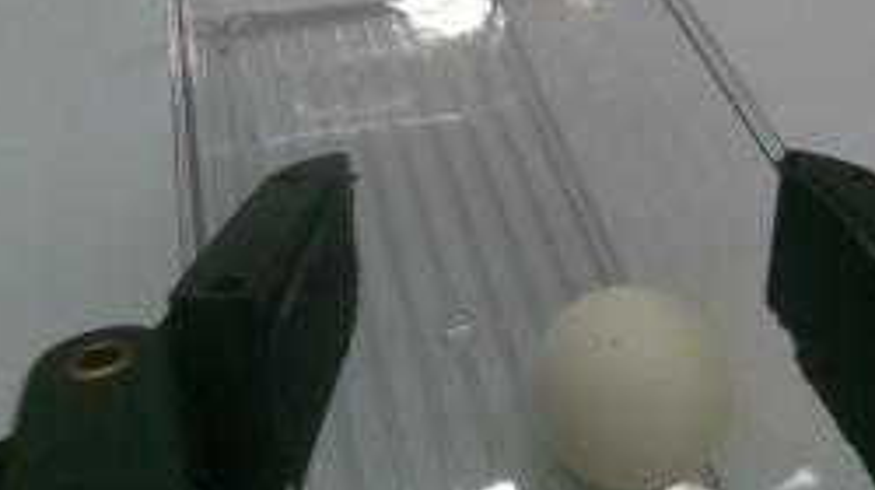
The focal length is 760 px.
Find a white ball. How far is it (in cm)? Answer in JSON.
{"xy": [631, 383], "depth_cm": 14.4}
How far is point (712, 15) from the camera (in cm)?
27.2
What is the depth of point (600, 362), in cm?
14.6
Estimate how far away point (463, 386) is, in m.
0.179
